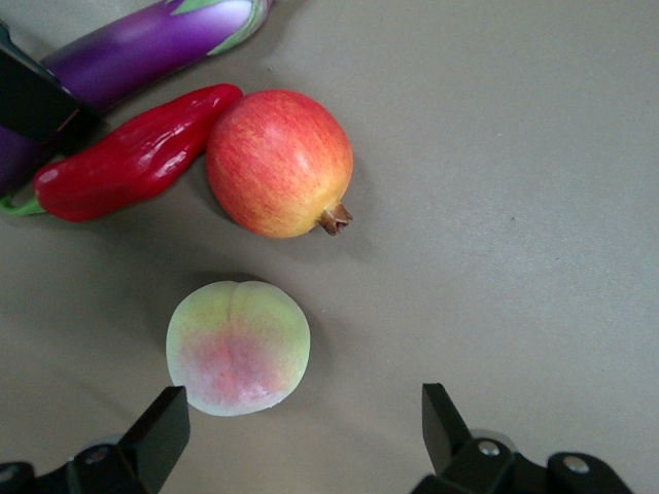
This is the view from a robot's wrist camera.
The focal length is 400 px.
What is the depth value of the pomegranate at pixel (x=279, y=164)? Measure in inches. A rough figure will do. It's roughly 7in from the lens.
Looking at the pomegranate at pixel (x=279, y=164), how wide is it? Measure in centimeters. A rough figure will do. Something like 7cm.
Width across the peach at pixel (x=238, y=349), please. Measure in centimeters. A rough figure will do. The peach at pixel (x=238, y=349): about 8cm.
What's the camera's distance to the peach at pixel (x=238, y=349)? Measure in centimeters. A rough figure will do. It's about 20cm away.
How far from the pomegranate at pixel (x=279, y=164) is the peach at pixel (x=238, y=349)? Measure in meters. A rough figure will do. I get 0.09m.
